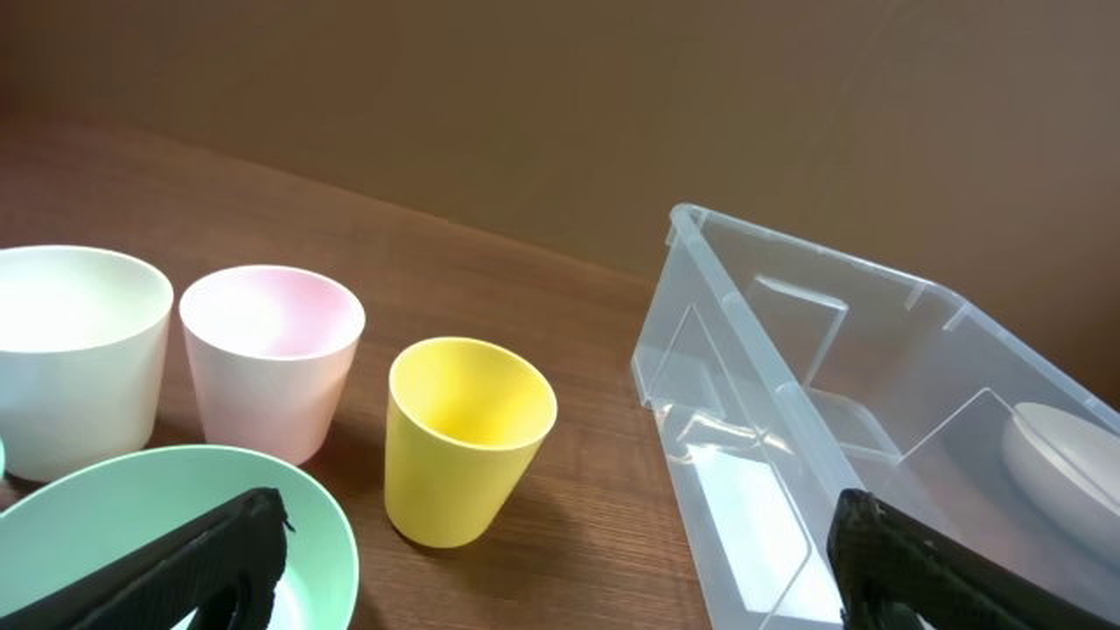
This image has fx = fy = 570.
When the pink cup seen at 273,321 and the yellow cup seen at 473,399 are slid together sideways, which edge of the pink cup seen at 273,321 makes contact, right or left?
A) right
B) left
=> A) right
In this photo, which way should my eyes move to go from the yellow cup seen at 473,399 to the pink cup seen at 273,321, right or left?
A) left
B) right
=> A) left
